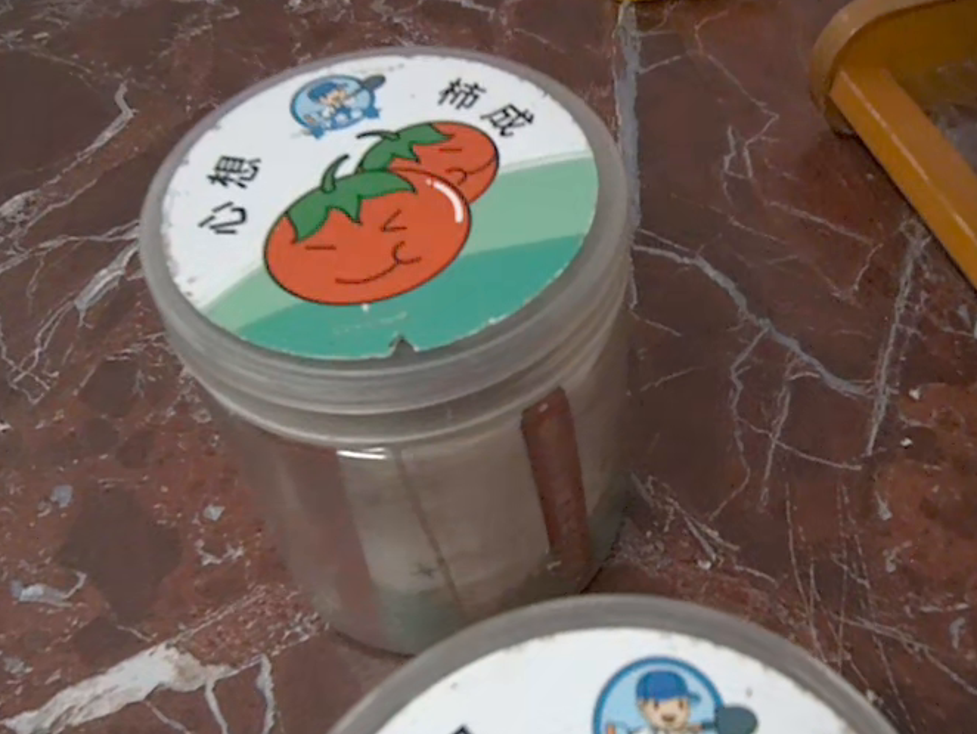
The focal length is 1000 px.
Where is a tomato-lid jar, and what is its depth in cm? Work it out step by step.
Location: (387, 217)
Endpoints: (221, 411), (627, 255)
Span in pixels = √((627 - 221)² + (411 - 255)²) = 435 px
True span ≈ 7.0 cm
Distance = focal length × true span / span in pixels = 1000 × 7.0 / 435 = 16.1 cm
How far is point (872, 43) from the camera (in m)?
0.299
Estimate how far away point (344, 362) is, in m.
0.151
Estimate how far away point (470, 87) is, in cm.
19.1
